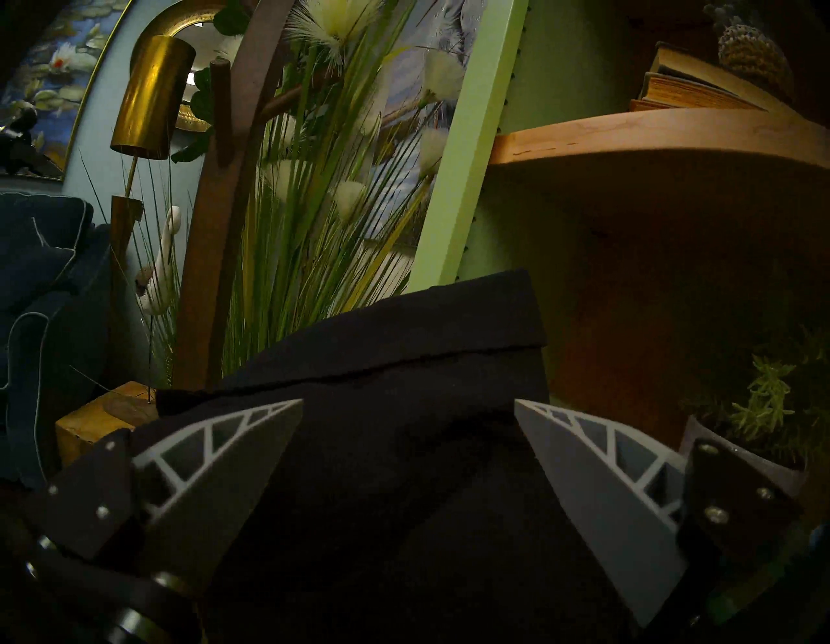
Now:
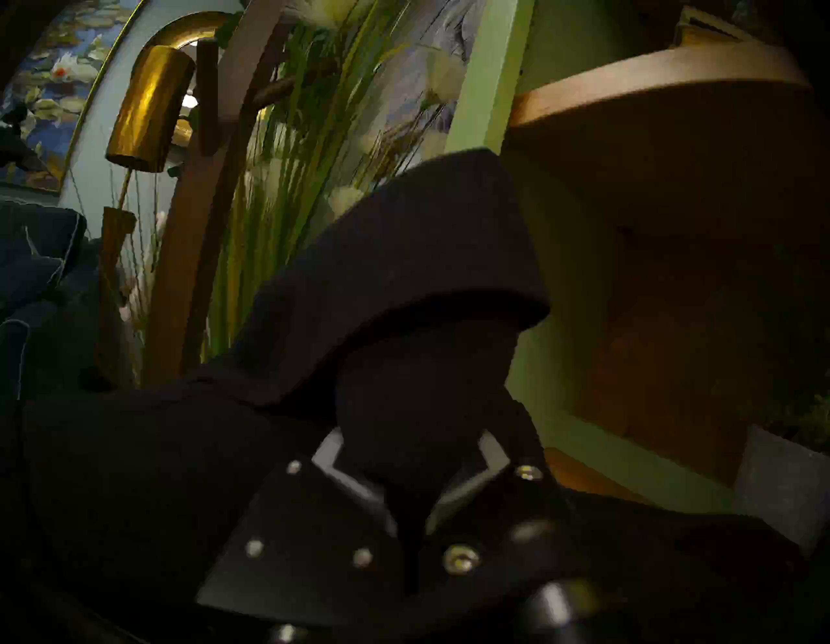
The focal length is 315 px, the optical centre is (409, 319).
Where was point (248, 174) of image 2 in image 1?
[258, 171]
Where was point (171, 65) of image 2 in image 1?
[171, 55]
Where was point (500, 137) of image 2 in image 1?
[482, 174]
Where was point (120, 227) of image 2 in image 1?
[128, 214]
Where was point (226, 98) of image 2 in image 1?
[238, 113]
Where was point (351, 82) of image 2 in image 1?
[354, 83]
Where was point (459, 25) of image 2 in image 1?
[458, 12]
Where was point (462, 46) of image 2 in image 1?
[461, 38]
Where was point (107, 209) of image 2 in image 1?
[115, 198]
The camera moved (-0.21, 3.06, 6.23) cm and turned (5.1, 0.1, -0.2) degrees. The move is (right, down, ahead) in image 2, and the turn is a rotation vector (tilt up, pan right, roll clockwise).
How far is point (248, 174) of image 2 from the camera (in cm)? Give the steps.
Match in image 1: (258, 171)
Lens distortion: too large to triangulate
Estimated depth ≈ 52.1 cm
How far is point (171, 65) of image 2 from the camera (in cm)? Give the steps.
Match in image 1: (171, 55)
Lens distortion: too large to triangulate
Estimated depth ≈ 81.5 cm
